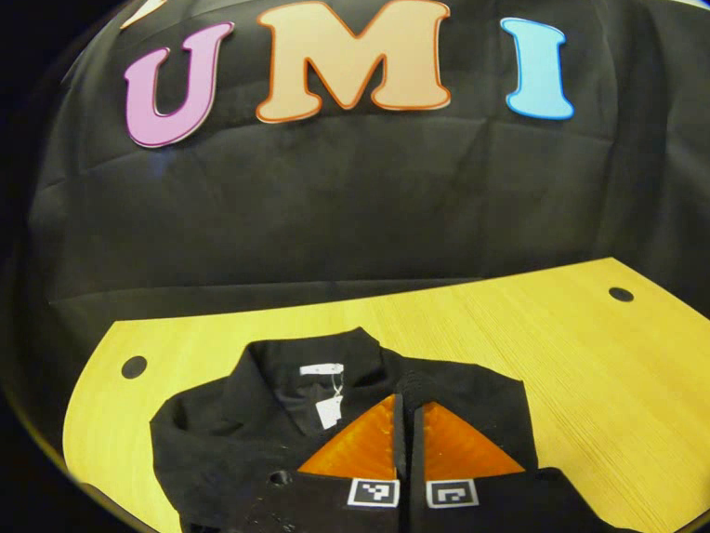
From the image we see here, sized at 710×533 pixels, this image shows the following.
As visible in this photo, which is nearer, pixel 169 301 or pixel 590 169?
pixel 590 169

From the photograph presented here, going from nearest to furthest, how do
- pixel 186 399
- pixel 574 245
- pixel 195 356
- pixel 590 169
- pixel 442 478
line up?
pixel 442 478, pixel 186 399, pixel 195 356, pixel 590 169, pixel 574 245

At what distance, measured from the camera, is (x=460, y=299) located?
440 millimetres

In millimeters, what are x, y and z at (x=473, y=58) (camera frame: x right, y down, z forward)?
(181, -422, 363)

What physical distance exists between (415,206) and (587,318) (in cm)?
37.6

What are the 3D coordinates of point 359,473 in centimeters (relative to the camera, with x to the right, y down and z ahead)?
(-0.3, 7.6, 7.4)

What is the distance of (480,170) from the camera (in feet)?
1.611

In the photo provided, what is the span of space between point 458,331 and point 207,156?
55.2 cm

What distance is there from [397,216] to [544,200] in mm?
314

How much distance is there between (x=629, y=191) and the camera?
1.272 ft

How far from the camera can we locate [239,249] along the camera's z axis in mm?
570

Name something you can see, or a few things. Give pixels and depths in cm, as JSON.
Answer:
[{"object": "black jacket", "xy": [256, 405], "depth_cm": 26.8}, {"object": "wooden table", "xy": [637, 377], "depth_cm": 20.9}, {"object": "white tag", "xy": [328, 409], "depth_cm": 26.8}]

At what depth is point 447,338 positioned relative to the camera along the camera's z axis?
362 millimetres

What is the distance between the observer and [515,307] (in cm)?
39.6

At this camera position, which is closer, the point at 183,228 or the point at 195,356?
the point at 195,356

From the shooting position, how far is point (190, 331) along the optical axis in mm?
412

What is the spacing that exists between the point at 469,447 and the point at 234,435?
25.4cm

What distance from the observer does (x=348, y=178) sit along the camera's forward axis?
0.505 meters
